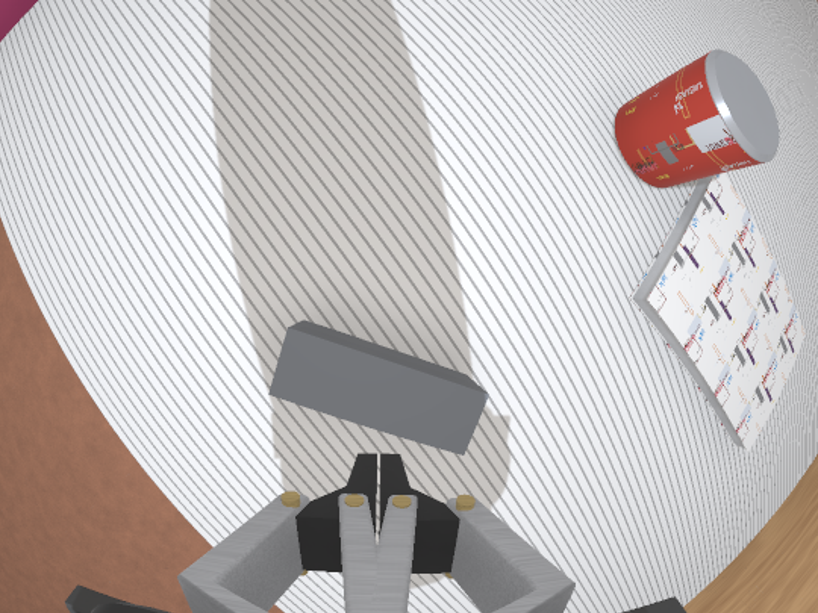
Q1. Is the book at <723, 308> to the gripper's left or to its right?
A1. right

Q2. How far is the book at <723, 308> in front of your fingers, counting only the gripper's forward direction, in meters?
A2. 0.128

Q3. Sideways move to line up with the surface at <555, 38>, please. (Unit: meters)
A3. 0.133 right

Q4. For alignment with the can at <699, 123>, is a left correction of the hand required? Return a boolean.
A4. False

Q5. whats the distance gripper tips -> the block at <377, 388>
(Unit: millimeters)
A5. 84

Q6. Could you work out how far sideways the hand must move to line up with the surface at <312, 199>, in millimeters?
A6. 42 left

